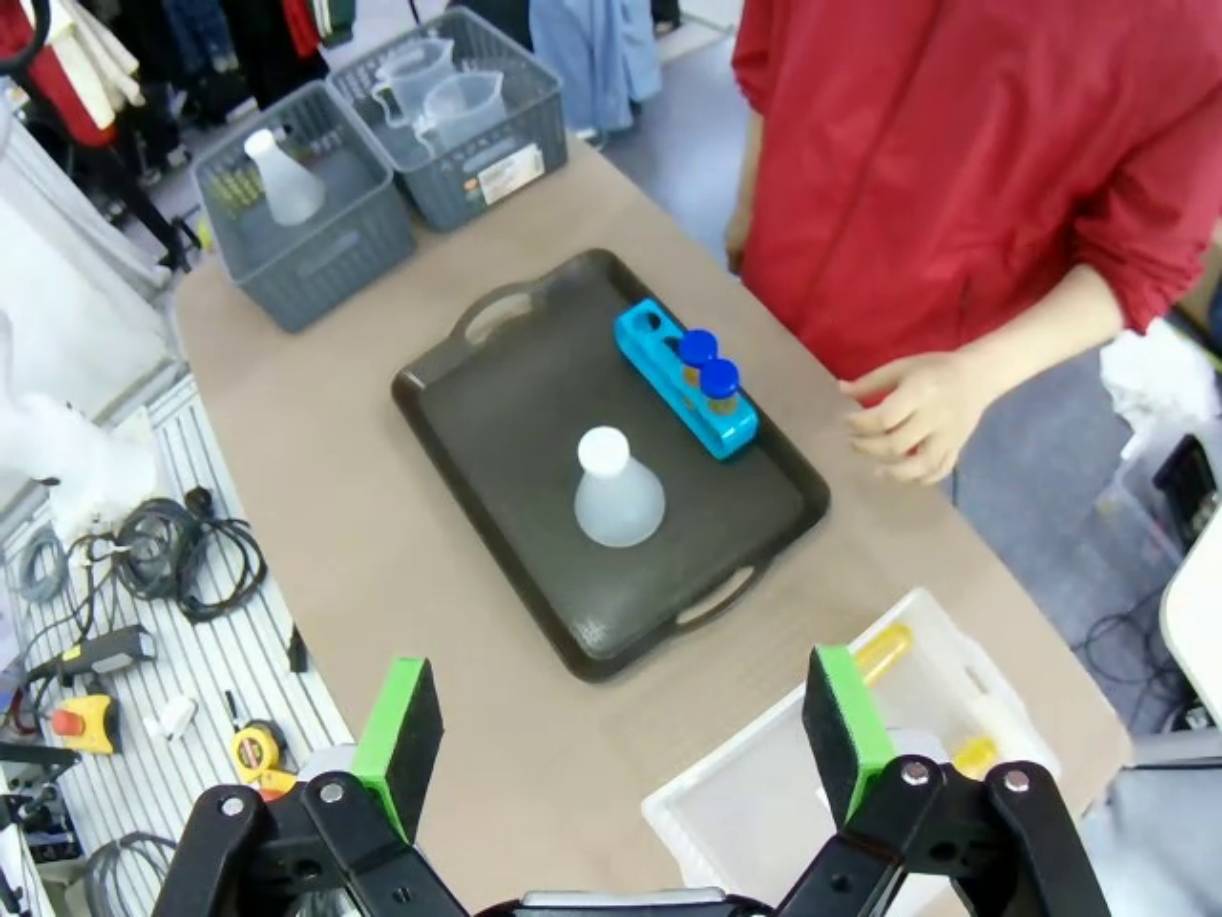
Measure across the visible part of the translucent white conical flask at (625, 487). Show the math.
Physical size ≈ 7.1 cm
Opposite edges: (579, 487), (661, 487)
Size in the image = 661 - 579 = 82 px
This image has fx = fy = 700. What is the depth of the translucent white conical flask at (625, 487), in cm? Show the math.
Distance from the camera = focal length × physical size / size in the image = 700 × 7.1 / 82 = 60.6 cm
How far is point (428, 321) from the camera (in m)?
0.773
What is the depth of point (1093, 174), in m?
0.426
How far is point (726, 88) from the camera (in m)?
2.141
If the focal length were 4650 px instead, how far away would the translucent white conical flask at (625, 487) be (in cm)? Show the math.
Distance from the camera = focal length × physical size / size in the image = 4650 × 7.1 / 82 = 402.6 cm
